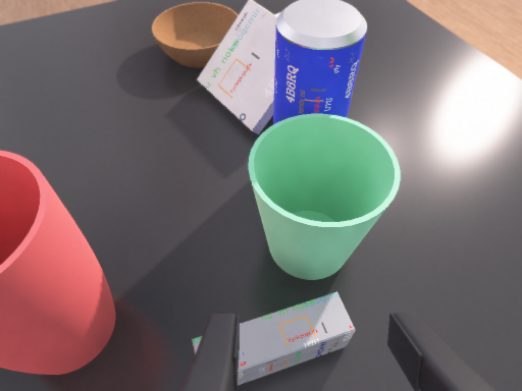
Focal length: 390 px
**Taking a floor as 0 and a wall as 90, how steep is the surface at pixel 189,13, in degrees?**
71

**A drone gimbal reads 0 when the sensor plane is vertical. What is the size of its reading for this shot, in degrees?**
53

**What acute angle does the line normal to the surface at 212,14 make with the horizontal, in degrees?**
21

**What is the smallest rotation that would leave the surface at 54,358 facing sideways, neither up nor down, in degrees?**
6

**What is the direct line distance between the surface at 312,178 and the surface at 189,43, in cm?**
25.9

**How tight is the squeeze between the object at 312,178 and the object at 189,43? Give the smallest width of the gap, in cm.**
18.7

